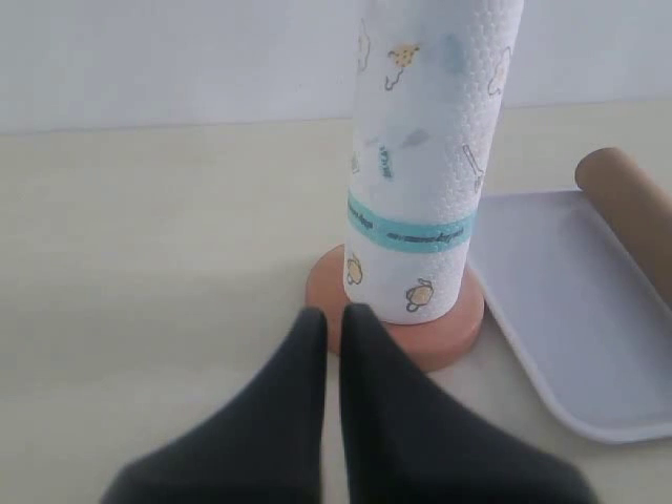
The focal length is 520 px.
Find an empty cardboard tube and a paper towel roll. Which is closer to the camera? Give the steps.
Empty cardboard tube: pixel (635, 205), depth ≈ 41.2 cm
Paper towel roll: pixel (431, 159), depth ≈ 25.8 cm
Compare the depths: 25.8 < 41.2
Closer to the camera: paper towel roll
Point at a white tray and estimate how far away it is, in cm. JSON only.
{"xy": [566, 316], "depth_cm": 38.6}
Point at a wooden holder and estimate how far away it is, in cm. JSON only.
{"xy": [458, 332], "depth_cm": 35.2}
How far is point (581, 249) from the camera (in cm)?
45.5
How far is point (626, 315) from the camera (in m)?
0.388
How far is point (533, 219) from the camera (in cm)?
49.3
